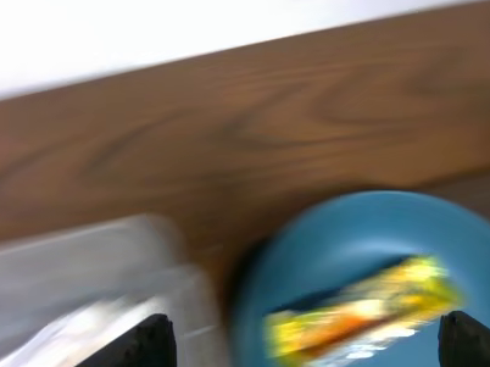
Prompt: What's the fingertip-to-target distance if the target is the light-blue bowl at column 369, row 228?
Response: Approx. 0.203 m.

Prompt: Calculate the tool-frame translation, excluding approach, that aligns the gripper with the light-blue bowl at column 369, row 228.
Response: 0.049 m right, then 0.079 m down.

